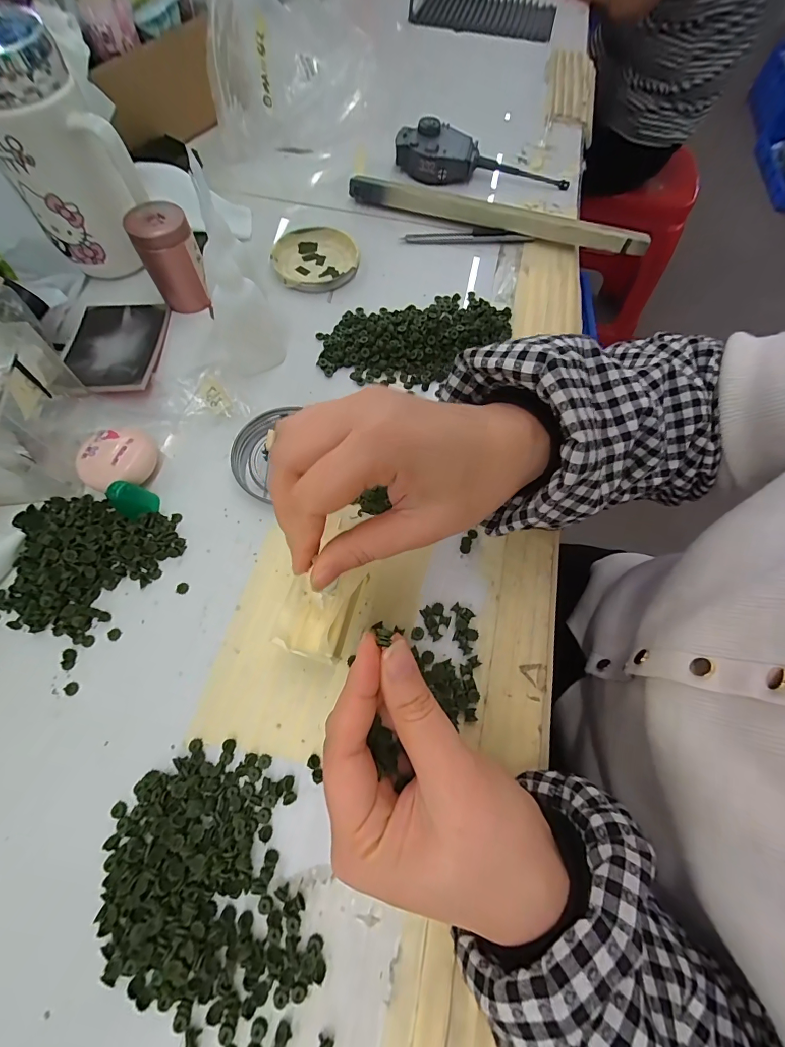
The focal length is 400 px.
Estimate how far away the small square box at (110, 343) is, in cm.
31.7
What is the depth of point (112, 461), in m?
0.261
